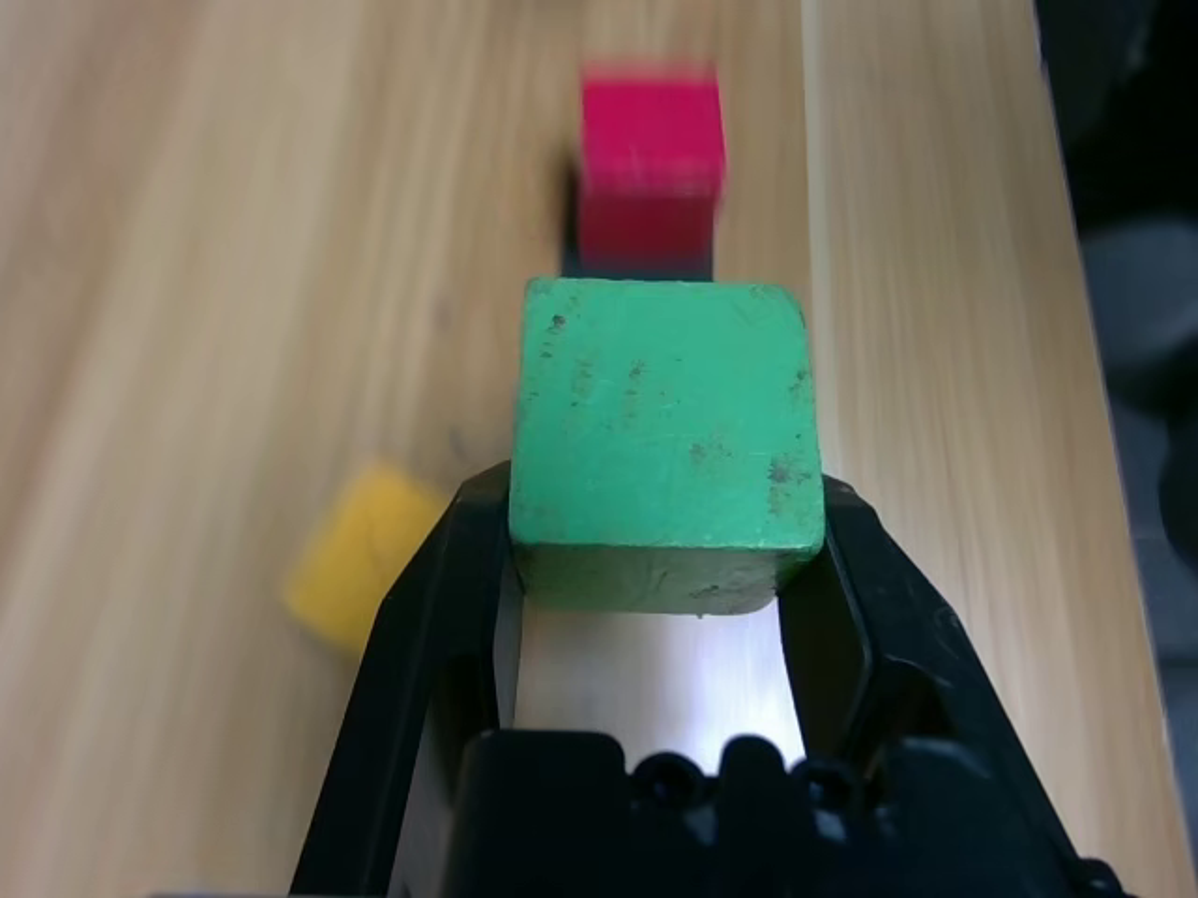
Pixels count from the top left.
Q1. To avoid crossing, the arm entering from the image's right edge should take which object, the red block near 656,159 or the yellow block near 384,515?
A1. the red block

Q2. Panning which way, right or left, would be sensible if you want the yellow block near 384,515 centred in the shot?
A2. left

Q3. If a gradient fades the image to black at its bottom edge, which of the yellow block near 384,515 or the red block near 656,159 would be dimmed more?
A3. the yellow block

